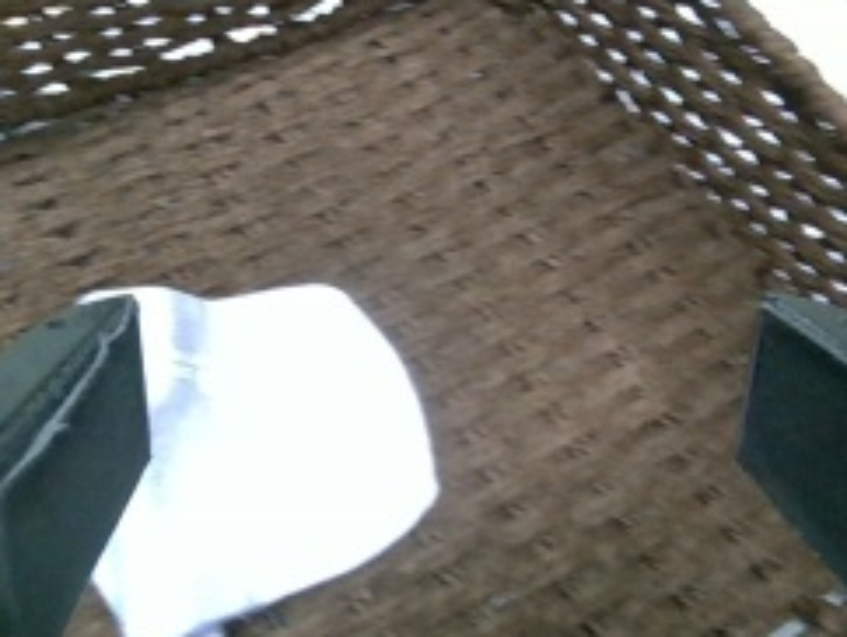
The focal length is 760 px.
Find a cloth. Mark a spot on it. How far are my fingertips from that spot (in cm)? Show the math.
Where the fingertips would meet: at (437, 337), depth ≈ 11.4 cm
Cloth: at (278, 446), depth ≈ 19.9 cm
Ahead = object depth - fingertip depth = 19.9 - 11.4 = 8.5 cm
Right of the fingertips ≈ -3.4 cm
Down from the fingertips ≈ 3.4 cm
Straight-line distance = √(ahead² + right² + down²) = √(8.5² + (-3.4)² + 3.4²) = 9.8 cm
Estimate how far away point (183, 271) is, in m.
0.230
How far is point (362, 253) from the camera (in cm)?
23.8
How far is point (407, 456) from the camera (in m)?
0.204
